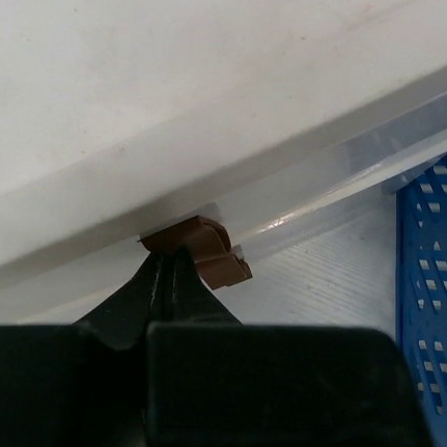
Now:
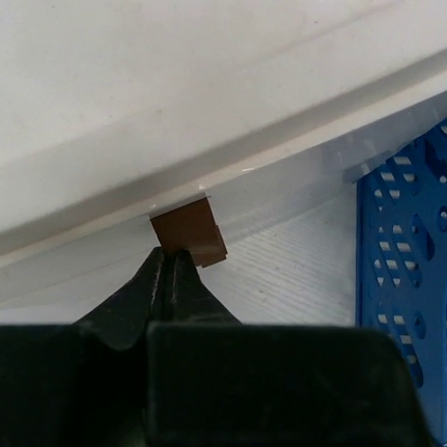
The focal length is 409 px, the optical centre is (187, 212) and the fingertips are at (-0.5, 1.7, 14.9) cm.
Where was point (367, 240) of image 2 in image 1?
[407, 258]
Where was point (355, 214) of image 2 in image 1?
[395, 229]
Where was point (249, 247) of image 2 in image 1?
[278, 264]
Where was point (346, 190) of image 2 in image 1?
[385, 202]
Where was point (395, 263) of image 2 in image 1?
[434, 284]
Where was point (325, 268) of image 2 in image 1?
[361, 287]
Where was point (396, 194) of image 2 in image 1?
[436, 207]
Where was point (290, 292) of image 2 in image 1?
[323, 313]
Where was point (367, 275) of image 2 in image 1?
[408, 296]
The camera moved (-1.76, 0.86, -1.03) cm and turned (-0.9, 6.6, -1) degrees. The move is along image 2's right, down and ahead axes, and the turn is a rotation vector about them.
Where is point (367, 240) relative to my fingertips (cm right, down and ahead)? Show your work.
Match in image 1: (407, 258)
Lens distortion: small
With the camera's turn undone = (407, 258) rotated by (0.9, -6.6, 1) degrees = (349, 252)
Parallax in x = 349 - 367 = -18 px
Pixels from centre = 349 - 187 = 162 px
Depth = (focal length * move right - pixels from centre * move ahead) / parallax = (409 * (-1.76) - 162 * (-1.03)) / (-18) = (-719.84 - (-166.86)) / (-18) = -552.98 / (-18) = 30.7 cm
Right of the camera ≈ 13.7 cm
Down from the camera ≈ 2.1 cm
From the fingertips = (right, down, depth) - fingertips = (13.7, 2.1, 30.7) - (-0.5, 1.7, 14.9) = (14.2, 0.4, 15.8) cm
Between the fingers? no
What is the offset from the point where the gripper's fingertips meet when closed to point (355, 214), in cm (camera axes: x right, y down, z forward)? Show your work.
Match in image 1: (395, 229)
Lens distortion: small
With the camera's turn undone = (395, 229) rotated by (0.9, -6.6, 1) degrees = (338, 225)
Parallax in x = 338 - 355 = -17 px
Pixels from centre = 338 - 187 = 151 px
Depth = (focal length * move right - pixels from centre * move ahead) / parallax = (409 * (-1.76) - 151 * (-1.03)) / (-17) = (-719.84 - (-155.53)) / (-17) = -564.31 / (-17) = 33.2 cm
Right of the camera = (x - centre x) * depth / focal length = (355 - 187) * 33.2 / 409 = 13.6 cm
Down from the camera = (y - centre y) * depth / focal length = (214 - 212) * 33.2 / 409 = 0.2 cm
From the fingertips = (right, down, depth) - fingertips = (13.6, 0.2, 33.2) - (-0.5, 1.7, 14.9) = (14.1, -1.5, 18.3) cm
Between the fingers? no
